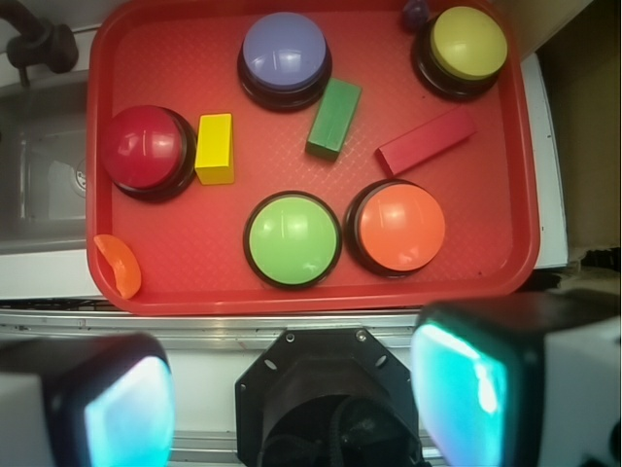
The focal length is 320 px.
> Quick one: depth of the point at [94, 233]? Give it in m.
0.276 metres or so.
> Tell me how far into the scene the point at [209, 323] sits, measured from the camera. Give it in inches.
Roughly 11.0 inches from the viewpoint.
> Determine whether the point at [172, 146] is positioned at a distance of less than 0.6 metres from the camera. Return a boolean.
true
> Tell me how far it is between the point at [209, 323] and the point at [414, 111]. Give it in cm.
Straight line: 27.3 centimetres.
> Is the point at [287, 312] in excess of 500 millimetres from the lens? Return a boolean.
false
